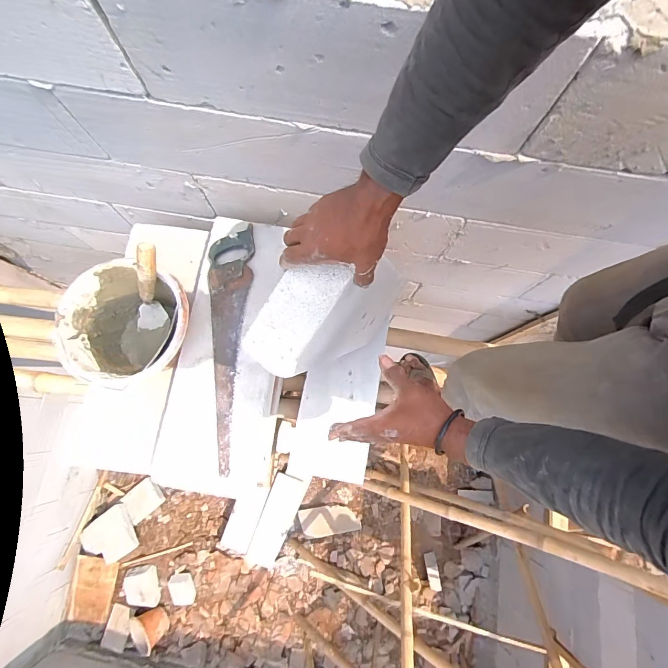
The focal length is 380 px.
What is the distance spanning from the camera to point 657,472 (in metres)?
0.299

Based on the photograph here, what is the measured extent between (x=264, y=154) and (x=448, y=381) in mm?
549

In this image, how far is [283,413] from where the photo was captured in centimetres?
109.2

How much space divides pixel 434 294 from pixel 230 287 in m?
0.739

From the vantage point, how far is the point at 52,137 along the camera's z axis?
783mm

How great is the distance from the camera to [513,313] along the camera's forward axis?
1.341 m

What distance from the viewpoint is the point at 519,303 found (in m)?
1.235

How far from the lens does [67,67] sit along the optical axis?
593mm

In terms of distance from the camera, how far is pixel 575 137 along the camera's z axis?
0.544 m

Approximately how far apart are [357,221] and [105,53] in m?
0.503

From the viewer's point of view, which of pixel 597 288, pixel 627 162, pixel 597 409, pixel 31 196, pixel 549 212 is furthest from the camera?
pixel 31 196

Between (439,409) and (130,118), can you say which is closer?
(439,409)

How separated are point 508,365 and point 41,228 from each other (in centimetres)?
161.2

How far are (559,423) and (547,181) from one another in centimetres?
41.9

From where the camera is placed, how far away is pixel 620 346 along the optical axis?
0.439m

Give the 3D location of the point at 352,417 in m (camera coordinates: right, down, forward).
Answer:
(0.050, 0.224, 1.006)

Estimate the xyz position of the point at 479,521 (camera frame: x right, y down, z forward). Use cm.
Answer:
(68.9, 89.1, 177.7)

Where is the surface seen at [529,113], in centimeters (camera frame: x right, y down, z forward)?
(27.0, -30.4, 51.7)

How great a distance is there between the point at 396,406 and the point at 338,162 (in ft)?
1.575

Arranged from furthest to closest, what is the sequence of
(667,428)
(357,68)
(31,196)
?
1. (31,196)
2. (357,68)
3. (667,428)

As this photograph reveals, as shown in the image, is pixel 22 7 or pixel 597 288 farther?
pixel 597 288

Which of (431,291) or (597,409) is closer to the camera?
(597,409)

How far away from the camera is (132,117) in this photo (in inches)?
26.75
